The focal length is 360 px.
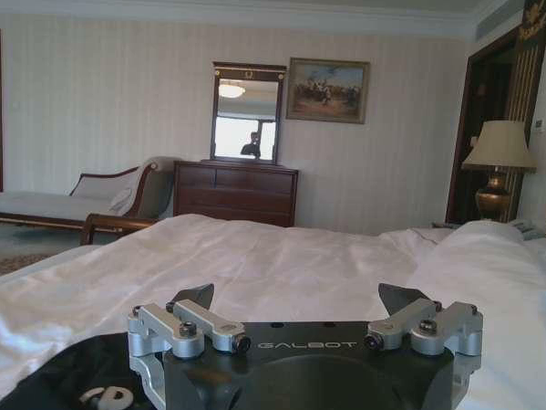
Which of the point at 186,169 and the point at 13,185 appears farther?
the point at 13,185

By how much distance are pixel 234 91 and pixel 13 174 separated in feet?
8.556

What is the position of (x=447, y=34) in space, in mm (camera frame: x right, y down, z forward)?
(1694, -1659, 3466)

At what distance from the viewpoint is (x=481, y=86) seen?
130.04 inches

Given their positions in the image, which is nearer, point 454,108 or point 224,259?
point 224,259

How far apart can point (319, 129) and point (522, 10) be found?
183.7cm

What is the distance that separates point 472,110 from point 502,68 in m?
0.412

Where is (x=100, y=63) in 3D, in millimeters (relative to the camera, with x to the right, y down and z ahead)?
(-1789, -1468, 3738)

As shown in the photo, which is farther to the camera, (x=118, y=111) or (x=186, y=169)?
(x=118, y=111)

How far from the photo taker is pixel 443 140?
3.571 m

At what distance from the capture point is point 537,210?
2.238 m

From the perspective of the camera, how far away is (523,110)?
246.7 centimetres

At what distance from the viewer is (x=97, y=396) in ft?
1.327

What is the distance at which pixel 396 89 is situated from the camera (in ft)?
11.665

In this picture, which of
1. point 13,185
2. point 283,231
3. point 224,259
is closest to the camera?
point 224,259

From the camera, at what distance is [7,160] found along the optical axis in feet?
12.869

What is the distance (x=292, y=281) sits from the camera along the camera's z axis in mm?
995

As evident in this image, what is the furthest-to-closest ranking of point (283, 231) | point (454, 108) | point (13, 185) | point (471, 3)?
point (13, 185) → point (454, 108) → point (471, 3) → point (283, 231)

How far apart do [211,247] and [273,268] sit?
0.267 m

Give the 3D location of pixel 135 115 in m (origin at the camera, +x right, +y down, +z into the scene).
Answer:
(-1.441, -0.936, 3.774)

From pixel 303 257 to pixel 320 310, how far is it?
43.3 cm

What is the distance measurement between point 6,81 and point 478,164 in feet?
14.923

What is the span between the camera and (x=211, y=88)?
12.087ft
